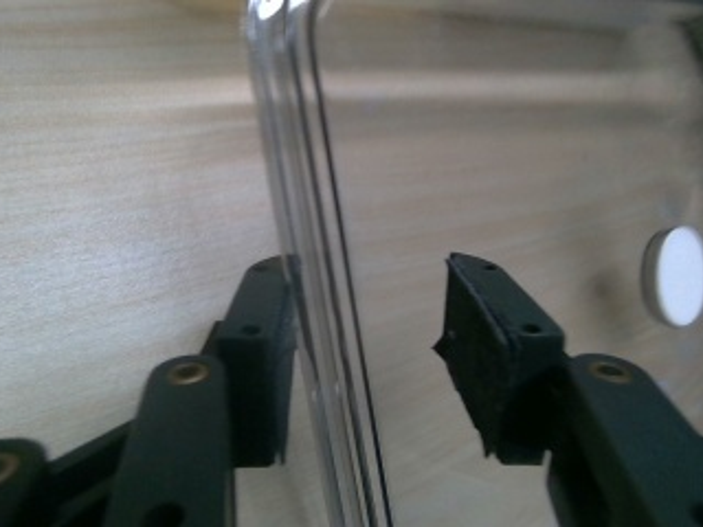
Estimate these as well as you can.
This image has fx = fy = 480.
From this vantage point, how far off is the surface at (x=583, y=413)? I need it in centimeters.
6.5
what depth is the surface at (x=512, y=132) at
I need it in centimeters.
19.4
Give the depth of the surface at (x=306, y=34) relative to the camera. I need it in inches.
5.9
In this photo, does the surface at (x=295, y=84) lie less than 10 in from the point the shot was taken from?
Yep
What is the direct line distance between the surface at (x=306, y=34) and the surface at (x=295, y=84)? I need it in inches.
1.0
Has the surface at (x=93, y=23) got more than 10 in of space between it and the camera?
Nope
